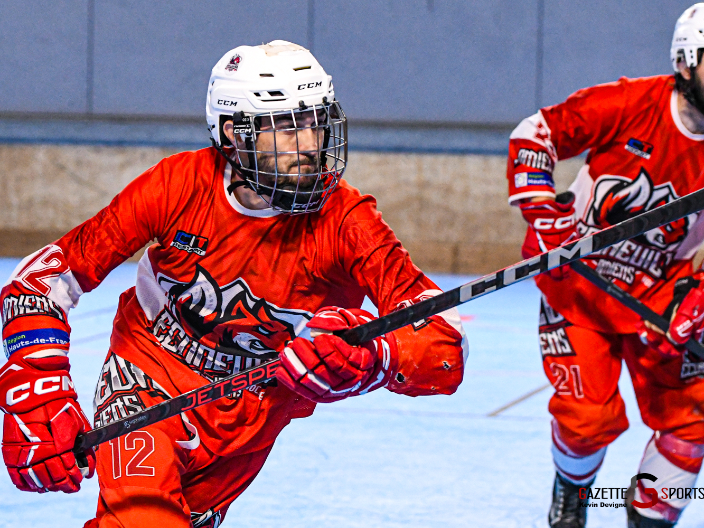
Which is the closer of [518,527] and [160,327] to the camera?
[160,327]

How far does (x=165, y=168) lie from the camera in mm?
4718

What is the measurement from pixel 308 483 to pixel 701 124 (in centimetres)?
210

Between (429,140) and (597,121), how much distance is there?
12.1 meters

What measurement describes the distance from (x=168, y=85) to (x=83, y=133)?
102cm

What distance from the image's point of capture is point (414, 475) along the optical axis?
748cm

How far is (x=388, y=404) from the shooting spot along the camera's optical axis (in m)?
9.77

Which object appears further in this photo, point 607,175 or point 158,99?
point 158,99

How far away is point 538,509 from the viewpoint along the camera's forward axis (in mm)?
6904

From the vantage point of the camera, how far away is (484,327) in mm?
13971

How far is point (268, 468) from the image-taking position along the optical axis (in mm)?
7624

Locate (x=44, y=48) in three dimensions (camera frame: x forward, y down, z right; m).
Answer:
(19.32, -2.22, -3.18)

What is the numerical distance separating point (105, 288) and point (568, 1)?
533 cm

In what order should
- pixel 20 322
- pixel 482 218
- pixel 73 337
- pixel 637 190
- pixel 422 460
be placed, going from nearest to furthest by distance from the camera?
pixel 20 322, pixel 637 190, pixel 422 460, pixel 73 337, pixel 482 218

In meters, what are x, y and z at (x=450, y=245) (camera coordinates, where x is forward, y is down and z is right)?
(18.57, -0.19, 0.98)

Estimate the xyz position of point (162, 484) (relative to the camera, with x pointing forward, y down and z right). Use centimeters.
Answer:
(437, 52, -44)

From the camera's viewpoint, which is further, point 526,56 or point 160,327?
point 526,56

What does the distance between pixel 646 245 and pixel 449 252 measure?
1208 centimetres

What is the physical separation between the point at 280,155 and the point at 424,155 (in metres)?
14.1

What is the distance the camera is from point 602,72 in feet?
60.5

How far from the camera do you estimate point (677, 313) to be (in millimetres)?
6175

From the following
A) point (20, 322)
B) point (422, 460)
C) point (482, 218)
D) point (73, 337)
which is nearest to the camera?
point (20, 322)

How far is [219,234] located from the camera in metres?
4.67
